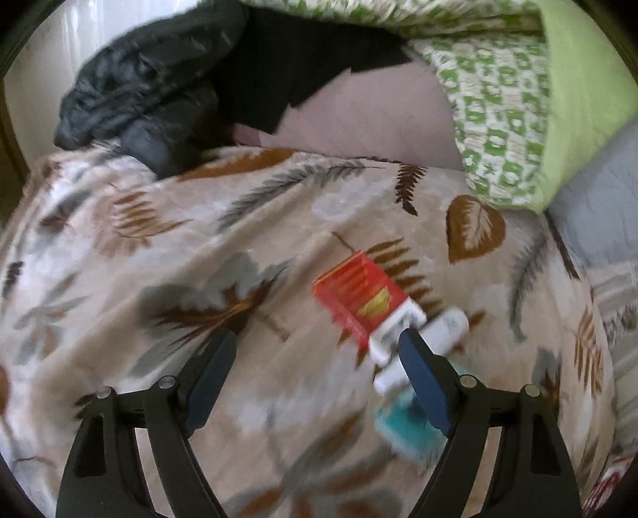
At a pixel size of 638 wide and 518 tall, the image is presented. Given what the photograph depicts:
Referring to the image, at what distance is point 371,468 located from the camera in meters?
0.133

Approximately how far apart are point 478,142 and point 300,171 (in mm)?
285

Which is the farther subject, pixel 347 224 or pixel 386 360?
pixel 347 224

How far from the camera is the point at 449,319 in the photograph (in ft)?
0.607

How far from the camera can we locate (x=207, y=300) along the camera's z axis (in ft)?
0.662

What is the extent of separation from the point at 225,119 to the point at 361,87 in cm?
21.5

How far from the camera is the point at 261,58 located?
10.41 inches

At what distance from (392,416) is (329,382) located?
0.180 ft

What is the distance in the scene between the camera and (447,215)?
0.297 meters

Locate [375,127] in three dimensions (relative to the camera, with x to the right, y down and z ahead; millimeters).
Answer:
(92, -219, 339)

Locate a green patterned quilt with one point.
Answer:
(510, 120)

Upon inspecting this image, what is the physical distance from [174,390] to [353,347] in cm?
15.0

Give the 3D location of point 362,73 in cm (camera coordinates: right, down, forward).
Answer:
(6.9, -30.1, 29.3)

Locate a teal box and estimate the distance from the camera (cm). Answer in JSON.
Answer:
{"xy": [403, 426], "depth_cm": 12.7}

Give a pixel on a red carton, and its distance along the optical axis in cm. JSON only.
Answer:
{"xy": [359, 299], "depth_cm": 19.5}

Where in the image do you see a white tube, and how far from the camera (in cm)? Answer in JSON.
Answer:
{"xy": [449, 327], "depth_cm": 18.0}

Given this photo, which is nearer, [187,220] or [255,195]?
[187,220]

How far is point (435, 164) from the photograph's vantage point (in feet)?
1.227

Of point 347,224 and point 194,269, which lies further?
point 347,224

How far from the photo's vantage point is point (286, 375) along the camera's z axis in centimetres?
17.1

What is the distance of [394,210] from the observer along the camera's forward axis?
0.952 feet
